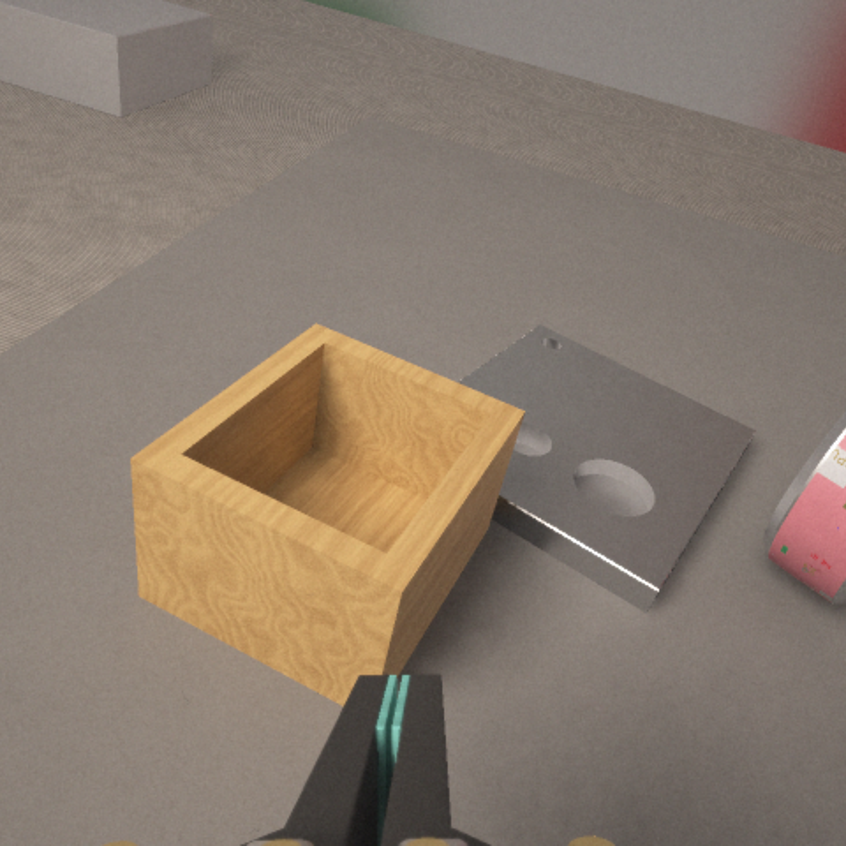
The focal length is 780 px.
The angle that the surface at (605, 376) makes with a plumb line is 90 deg.
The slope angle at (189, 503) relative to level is 90 deg.
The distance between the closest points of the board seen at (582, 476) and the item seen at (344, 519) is 0.2 inches.
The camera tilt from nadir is 53 deg.
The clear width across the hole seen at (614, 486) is 1.3 inches.
